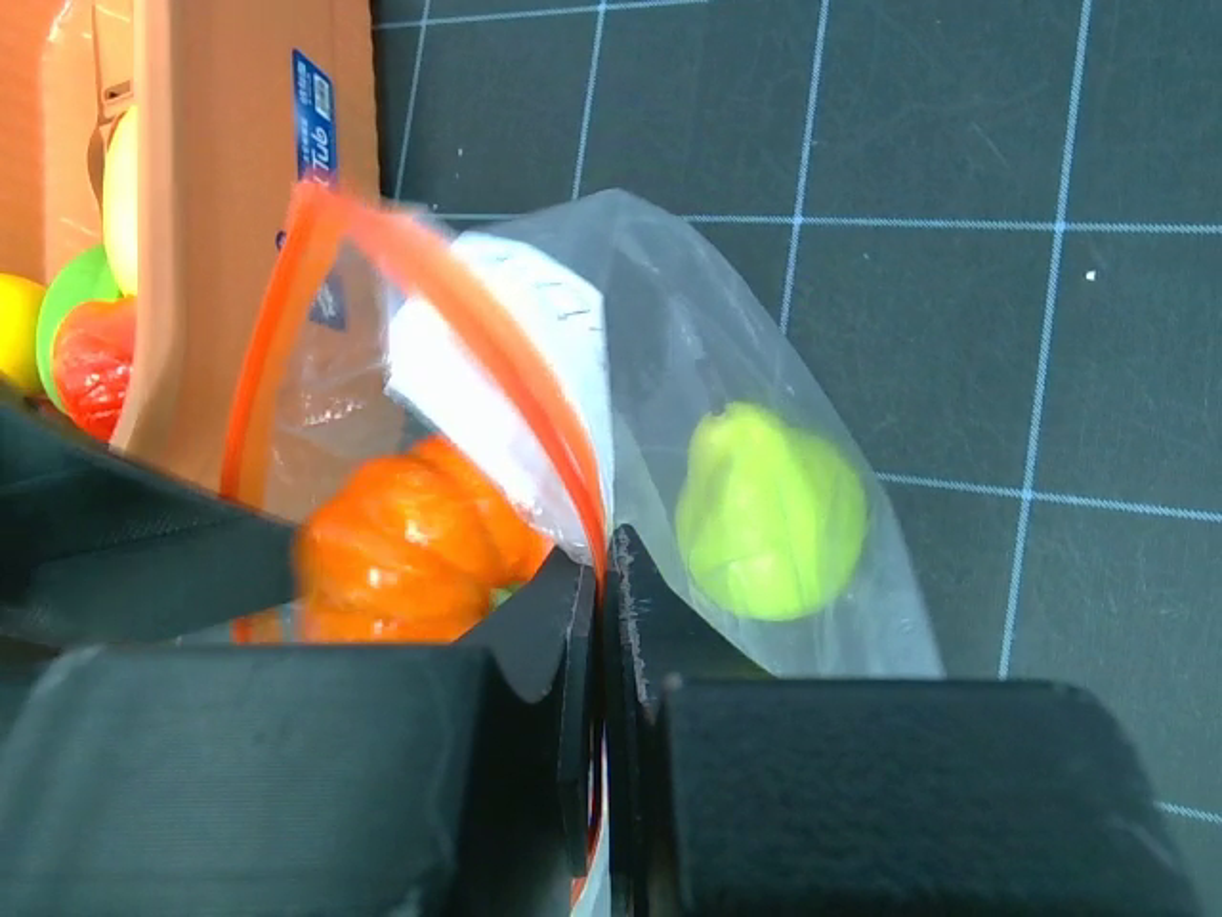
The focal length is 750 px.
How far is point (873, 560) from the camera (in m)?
0.313
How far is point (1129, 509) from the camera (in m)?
0.283
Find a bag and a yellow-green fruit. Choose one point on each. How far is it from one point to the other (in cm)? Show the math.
Bag: pixel (579, 342), depth ≈ 13.1 cm
Yellow-green fruit: pixel (121, 182), depth ≈ 36.1 cm
Offset in the image plane ≈ 26.1 cm
Depth offset = 36.1 - 13.1 = 23.0 cm
Total distance = √(offset in the image plane² + depth offset²) = √(26.1² + 23.0²) = 34.8 cm
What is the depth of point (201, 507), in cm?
18.4
